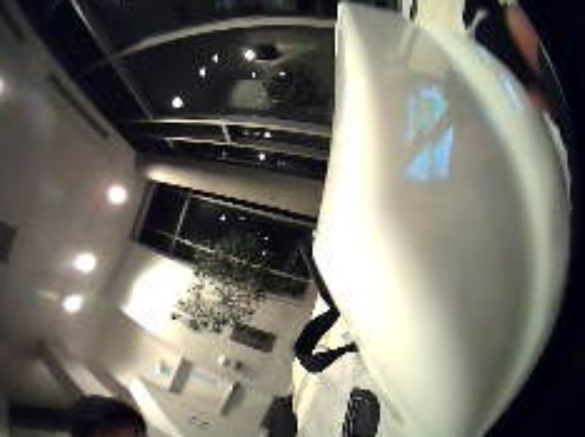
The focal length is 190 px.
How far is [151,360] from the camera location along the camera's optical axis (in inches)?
100.12

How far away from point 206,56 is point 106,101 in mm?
2075

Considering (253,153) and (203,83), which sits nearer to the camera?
(203,83)

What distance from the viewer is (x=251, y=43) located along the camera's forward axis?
1.30m

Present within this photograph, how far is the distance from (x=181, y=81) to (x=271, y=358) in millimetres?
4201

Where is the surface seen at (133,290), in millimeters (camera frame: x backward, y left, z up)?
(-2821, 2941, -1530)

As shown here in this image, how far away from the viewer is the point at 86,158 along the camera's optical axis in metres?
1.76

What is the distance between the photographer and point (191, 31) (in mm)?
1050

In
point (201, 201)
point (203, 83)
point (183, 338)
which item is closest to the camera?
point (203, 83)

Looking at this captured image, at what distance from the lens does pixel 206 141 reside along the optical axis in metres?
2.52

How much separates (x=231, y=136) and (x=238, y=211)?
1.65 m

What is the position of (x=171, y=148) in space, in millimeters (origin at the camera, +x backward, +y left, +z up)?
(-3034, 2264, 1326)

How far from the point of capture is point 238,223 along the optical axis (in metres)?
3.68

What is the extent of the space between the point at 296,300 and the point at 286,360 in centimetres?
102.2

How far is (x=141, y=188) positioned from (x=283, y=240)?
312.8 centimetres

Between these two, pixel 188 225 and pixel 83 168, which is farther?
pixel 188 225

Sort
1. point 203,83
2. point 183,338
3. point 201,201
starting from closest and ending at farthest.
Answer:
point 203,83 < point 183,338 < point 201,201

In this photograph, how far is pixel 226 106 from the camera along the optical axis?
82.19 inches

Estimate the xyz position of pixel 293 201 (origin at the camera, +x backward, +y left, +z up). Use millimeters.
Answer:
(-2849, -24, 255)

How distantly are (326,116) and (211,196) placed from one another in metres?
2.77

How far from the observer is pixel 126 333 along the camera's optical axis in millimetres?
2629

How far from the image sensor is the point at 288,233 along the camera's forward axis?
12.215 feet

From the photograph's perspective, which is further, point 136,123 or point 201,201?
point 201,201
